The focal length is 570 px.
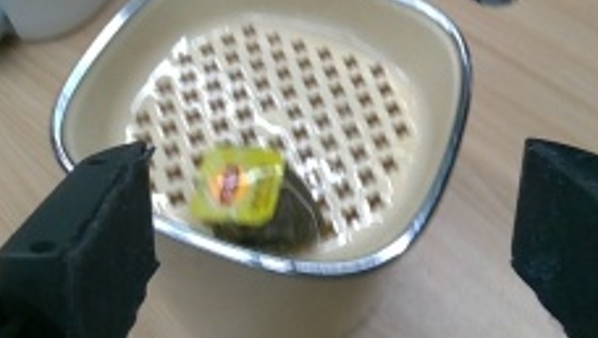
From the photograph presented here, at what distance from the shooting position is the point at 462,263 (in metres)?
0.319

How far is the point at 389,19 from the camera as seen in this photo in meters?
0.248

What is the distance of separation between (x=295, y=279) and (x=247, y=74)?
105mm

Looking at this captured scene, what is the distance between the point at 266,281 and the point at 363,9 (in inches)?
5.15

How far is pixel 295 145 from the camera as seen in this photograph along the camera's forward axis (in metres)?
0.229

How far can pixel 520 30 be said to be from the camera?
0.424 meters

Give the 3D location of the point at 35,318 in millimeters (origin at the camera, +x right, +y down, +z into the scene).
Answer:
(-31, 18, 67)

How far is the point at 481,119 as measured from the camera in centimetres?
37.5

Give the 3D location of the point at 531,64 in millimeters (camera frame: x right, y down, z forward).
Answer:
(164, -75, 404)

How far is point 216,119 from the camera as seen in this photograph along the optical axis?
234 mm

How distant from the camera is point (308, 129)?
0.766 ft

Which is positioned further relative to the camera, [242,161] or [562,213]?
[242,161]

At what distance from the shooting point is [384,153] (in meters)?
0.228

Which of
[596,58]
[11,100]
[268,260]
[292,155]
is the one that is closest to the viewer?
[268,260]

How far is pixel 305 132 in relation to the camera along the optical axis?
23.3 cm

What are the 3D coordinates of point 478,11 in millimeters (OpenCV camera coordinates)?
(137, -121, 433)

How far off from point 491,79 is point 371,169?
21.1 cm

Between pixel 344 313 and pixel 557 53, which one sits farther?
pixel 557 53

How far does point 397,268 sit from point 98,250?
10.20 inches

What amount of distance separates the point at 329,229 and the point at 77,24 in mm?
285

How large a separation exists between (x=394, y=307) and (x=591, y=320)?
229 mm

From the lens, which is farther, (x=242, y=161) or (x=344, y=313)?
(x=344, y=313)

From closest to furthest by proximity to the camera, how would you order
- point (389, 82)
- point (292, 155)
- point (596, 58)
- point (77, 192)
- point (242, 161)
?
point (77, 192) < point (242, 161) < point (292, 155) < point (389, 82) < point (596, 58)
